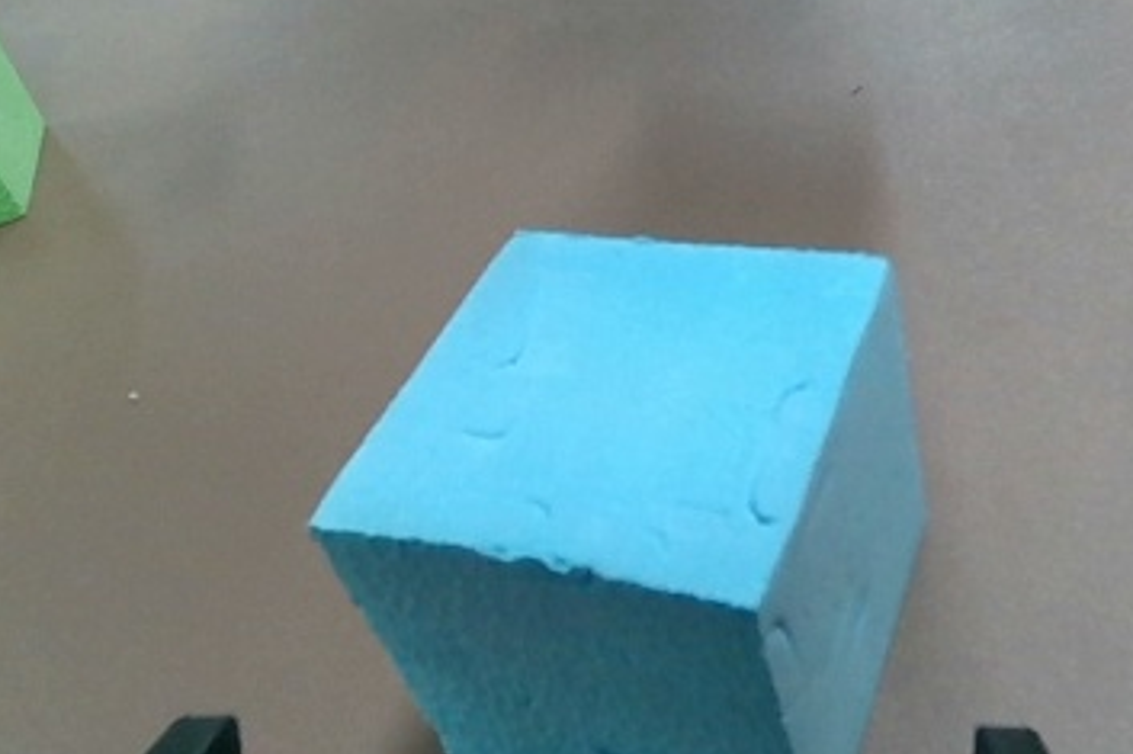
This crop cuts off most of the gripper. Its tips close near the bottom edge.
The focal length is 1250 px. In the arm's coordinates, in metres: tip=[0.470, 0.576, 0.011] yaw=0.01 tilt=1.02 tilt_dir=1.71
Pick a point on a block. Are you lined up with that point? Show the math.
Block: at (624, 521)
Spot straight below the gripper: (619, 751)
Gap right in the picture ≈ 0.010 m
Gap up in the picture ≈ 0.005 m
Picture right, in the arm's axes = (cos(yaw), sin(yaw)) = (cos(0.01), sin(0.01)) = (1.000, 0.010)
Picture up, in the arm's axes = (-sin(yaw), cos(yaw)) = (-0.010, 1.000)
Move = gap right × picture right + gap up × picture up = 0.010 × (1.000, 0.010) + 0.005 × (-0.010, 1.000) = (0.010, 0.005) m
Goal = tip + move = (0.470, 0.576) + (0.010, 0.005) = (0.480, 0.581) m
Length of the move = √(0.010² + 0.005²) = 0.011 m
Lined up (within 0.02 m)? 0.011 < 0.02, so yes
